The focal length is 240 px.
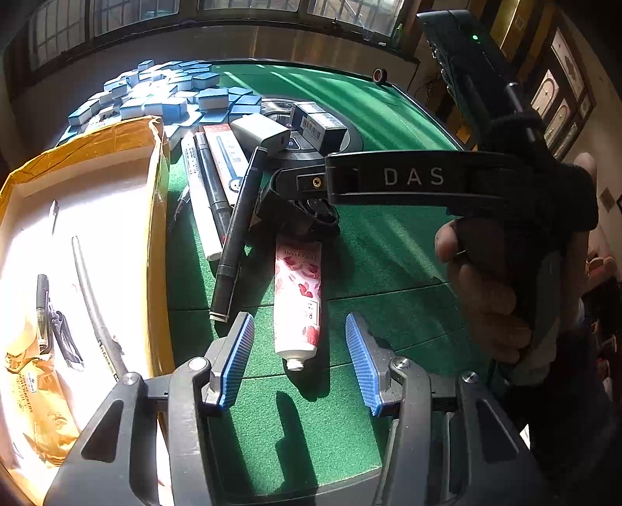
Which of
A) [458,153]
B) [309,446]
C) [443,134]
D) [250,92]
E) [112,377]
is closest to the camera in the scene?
[458,153]

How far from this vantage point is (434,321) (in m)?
0.181

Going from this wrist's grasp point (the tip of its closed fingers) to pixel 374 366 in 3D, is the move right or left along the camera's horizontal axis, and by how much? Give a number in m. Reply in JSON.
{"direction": "right", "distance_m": 0.028}

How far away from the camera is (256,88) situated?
376mm

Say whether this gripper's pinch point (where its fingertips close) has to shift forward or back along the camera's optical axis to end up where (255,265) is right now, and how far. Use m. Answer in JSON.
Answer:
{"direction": "forward", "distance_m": 0.048}

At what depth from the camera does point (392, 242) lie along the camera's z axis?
0.219 meters

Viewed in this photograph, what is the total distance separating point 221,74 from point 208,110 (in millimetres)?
282

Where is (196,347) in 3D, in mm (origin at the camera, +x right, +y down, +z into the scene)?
(-67, 60, 138)

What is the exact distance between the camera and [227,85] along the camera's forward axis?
37.4 cm

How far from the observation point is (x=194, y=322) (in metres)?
0.147

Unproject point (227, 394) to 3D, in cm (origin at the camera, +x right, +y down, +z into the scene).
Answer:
(-2.5, 4.8, 7.1)

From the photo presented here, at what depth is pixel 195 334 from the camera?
0.142 meters

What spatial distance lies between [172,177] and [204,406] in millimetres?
222

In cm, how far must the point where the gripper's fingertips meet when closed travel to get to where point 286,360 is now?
3.7

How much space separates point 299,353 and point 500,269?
122 mm

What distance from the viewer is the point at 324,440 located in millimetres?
120

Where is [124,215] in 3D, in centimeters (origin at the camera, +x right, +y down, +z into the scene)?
(-14.2, -3.3, 15.5)

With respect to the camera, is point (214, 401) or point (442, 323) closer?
point (214, 401)

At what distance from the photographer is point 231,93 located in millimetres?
304

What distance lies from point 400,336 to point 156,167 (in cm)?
21.6

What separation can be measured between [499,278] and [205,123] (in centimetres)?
31.9

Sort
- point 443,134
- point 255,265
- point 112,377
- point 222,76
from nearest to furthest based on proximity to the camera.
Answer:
point 112,377 → point 255,265 → point 222,76 → point 443,134

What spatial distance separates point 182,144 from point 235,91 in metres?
0.180

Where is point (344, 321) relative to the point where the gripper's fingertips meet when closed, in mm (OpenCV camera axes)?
(33, 13, 38)

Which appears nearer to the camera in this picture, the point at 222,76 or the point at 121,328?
the point at 121,328

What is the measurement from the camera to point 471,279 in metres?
0.106

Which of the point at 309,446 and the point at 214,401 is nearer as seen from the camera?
the point at 214,401
